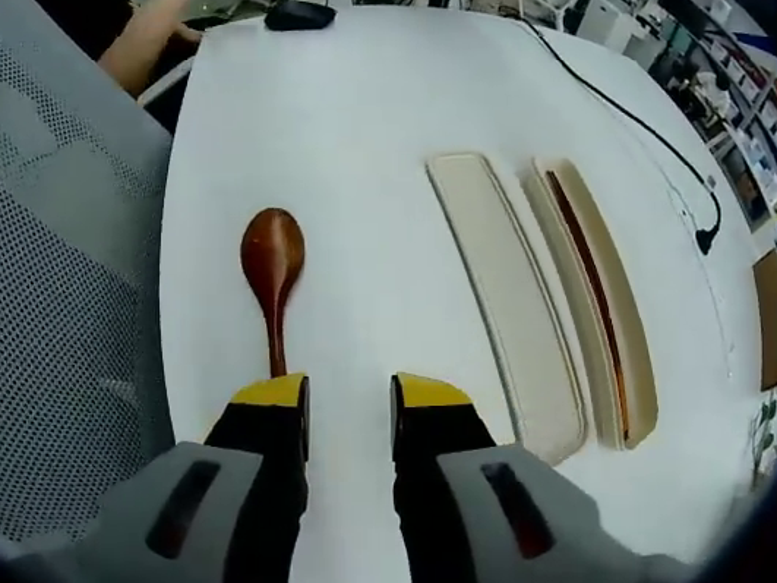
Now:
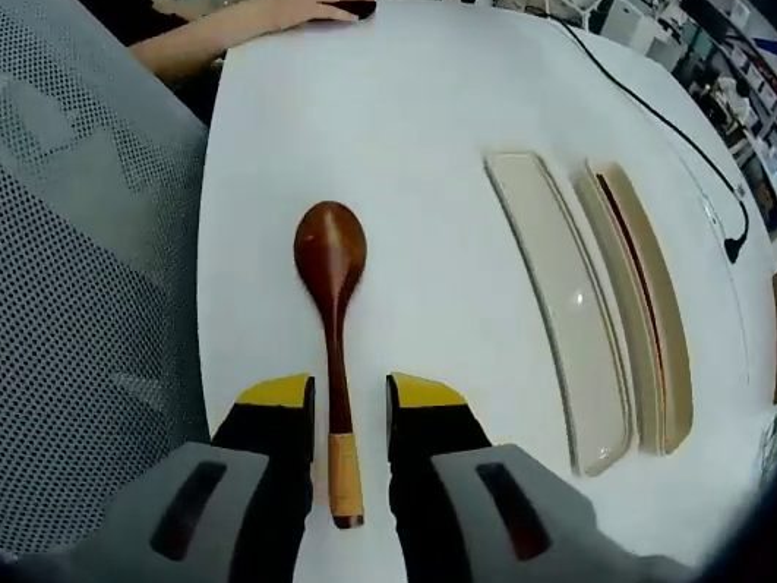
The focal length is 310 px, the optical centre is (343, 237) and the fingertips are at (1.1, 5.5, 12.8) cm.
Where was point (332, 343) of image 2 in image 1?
[273, 342]
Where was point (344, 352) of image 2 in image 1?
[285, 350]
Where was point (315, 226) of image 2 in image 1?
[260, 230]
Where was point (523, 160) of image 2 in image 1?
[467, 161]
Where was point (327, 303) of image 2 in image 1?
[269, 304]
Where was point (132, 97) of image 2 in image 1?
[103, 110]
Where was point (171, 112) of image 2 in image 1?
[138, 121]
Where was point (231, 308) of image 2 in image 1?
[190, 309]
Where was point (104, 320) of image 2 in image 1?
[84, 319]
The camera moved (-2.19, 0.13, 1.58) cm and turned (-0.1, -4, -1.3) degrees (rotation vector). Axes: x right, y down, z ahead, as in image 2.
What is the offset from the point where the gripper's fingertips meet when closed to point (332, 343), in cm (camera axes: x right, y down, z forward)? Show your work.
In image 1: (273, 342)
Lens distortion: too large to triangulate
Estimated depth ≈ 14.6 cm
Right of the camera ≈ -0.5 cm
Down from the camera ≈ 5.2 cm
Offset = (right, down, depth) − fingertips = (-0.5, 5.2, 14.6) − (1.1, 5.5, 12.8) = (-1.6, -0.3, 1.8) cm
Between the fingers? no
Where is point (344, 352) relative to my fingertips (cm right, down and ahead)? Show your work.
In image 1: (285, 350)
Lens distortion: too large to triangulate
Estimated depth ≈ 14.9 cm
Right of the camera ≈ 0.1 cm
Down from the camera ≈ 5.8 cm
Offset = (right, down, depth) − fingertips = (0.1, 5.8, 14.9) − (1.1, 5.5, 12.8) = (-1.0, 0.3, 2.1) cm
Between the fingers? no
